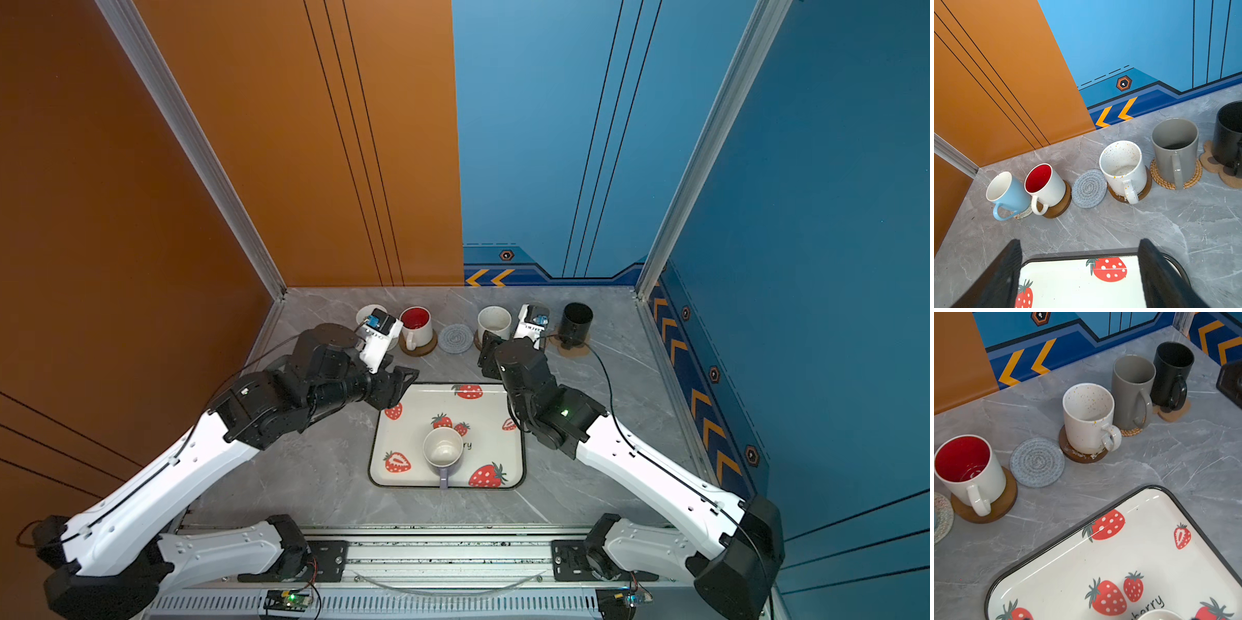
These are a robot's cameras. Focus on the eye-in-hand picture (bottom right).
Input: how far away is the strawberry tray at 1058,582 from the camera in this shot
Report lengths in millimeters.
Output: About 386 mm.
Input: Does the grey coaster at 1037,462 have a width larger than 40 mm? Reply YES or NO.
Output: YES.
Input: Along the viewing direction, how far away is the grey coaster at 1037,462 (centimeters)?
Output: About 48.0 cm.
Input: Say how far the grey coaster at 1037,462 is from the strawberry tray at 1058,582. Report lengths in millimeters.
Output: About 219 mm.
